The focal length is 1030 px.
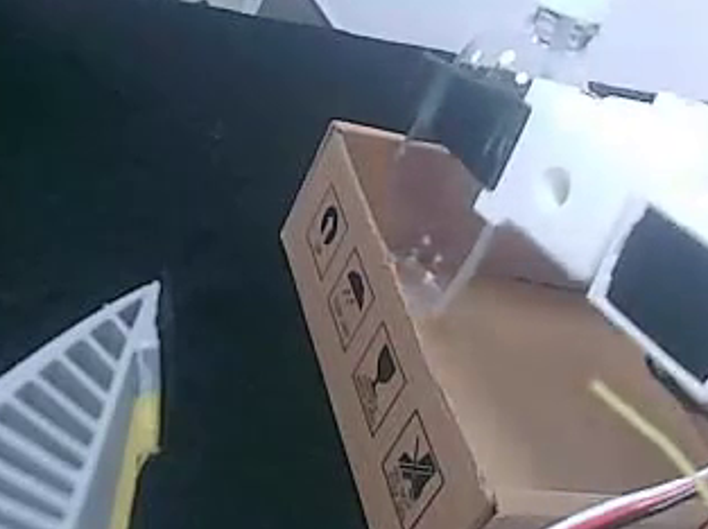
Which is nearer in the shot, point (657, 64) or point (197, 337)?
point (197, 337)

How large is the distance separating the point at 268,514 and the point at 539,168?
0.393 ft

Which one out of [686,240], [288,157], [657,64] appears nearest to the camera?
[686,240]

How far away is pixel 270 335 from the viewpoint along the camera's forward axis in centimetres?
34.8

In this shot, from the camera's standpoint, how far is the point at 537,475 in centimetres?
34.9

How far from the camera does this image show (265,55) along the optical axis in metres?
0.504

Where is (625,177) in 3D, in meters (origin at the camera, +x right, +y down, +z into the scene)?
(0.065, -0.021, 0.252)

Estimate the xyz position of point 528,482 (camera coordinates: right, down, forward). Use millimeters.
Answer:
(55, 69, 343)

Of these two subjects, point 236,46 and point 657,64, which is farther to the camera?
point 657,64

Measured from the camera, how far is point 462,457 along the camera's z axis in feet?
0.877

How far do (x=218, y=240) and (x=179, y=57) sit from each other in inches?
5.13

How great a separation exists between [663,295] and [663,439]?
0.536 feet

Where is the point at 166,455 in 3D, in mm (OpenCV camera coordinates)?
(-52, 53, 291)

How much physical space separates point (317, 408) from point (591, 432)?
0.106m

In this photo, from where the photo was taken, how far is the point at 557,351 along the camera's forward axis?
0.406 metres

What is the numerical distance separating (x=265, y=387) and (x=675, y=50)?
72.7 cm

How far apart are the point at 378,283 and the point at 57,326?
0.099m

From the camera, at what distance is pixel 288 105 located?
0.474m

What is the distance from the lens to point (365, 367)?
0.321 m

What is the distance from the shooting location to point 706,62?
0.910 m

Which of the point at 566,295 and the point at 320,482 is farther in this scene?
the point at 566,295

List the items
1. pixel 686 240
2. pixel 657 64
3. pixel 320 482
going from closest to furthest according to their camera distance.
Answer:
pixel 686 240 → pixel 320 482 → pixel 657 64

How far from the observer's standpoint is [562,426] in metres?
0.373
